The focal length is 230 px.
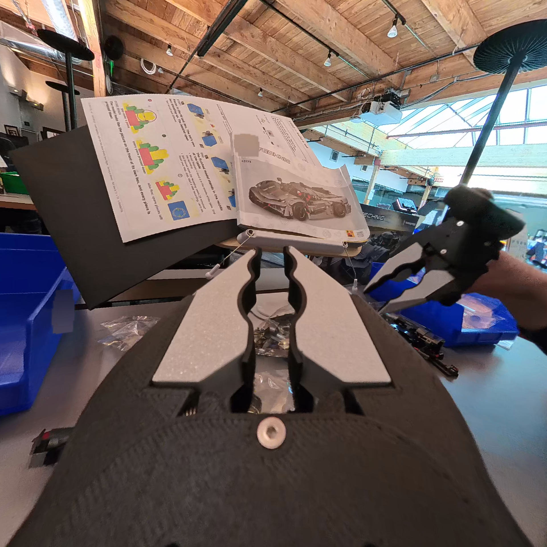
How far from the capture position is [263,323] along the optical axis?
399 mm

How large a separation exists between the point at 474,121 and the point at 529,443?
662.1cm

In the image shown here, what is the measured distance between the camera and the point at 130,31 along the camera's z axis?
14.039ft

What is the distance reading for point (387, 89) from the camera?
13.627ft

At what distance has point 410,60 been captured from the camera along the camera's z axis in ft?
12.61

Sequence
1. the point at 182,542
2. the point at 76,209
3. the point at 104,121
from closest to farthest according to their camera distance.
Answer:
the point at 182,542, the point at 76,209, the point at 104,121

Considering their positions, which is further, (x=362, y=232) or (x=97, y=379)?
(x=362, y=232)

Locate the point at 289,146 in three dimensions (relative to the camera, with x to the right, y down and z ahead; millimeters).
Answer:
(37, -284, 515)

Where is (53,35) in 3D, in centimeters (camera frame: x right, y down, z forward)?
(-196.9, -212.9, 205.0)

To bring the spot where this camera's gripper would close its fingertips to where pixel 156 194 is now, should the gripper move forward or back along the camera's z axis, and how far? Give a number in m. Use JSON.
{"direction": "forward", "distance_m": 0.188}

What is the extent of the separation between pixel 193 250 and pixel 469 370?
53.8 cm

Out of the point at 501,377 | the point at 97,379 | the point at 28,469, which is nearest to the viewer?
the point at 28,469

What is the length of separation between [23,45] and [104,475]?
23.598 ft

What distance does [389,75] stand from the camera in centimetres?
376.2

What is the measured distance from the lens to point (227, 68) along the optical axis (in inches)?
185.22

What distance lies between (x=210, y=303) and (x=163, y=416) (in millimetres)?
41

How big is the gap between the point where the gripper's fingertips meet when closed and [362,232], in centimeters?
36.2

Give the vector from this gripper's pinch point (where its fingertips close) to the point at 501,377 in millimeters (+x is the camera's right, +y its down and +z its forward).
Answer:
(429, 210, 280)

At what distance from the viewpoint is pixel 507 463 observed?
10.54 inches

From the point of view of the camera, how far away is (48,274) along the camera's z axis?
40.1 cm

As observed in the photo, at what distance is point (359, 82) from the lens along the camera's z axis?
4.26 meters

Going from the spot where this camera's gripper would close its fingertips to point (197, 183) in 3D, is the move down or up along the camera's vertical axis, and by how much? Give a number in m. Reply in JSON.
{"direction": "up", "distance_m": 0.128}

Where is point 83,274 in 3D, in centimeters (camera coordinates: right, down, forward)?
(-23.7, 0.1, 28.7)

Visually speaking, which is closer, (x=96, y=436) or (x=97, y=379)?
(x=96, y=436)

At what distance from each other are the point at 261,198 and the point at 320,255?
0.15 m

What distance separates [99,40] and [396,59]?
466.6 centimetres

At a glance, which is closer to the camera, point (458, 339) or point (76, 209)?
point (76, 209)
